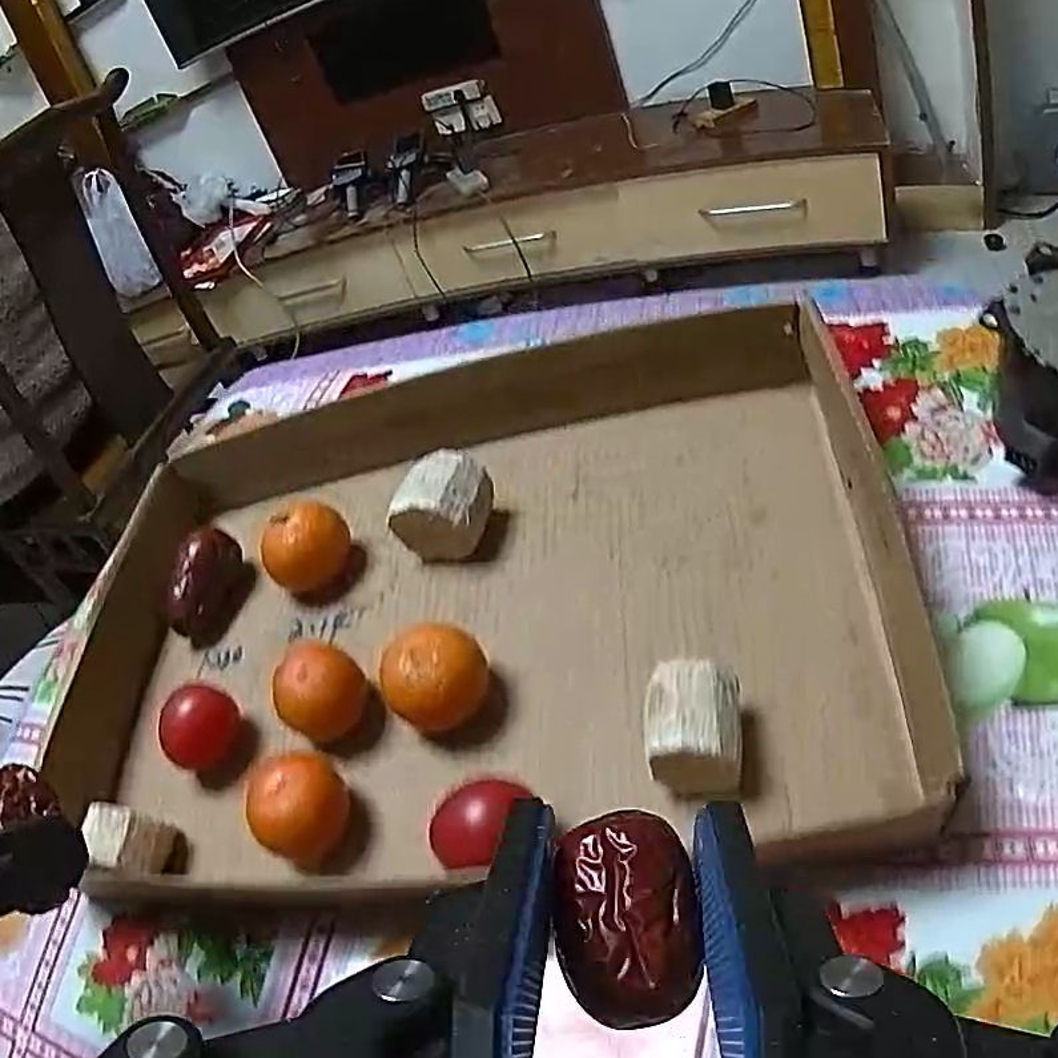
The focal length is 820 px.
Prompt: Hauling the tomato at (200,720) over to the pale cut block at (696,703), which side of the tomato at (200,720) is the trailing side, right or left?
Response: left

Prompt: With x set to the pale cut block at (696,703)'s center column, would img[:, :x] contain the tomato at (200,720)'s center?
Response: yes

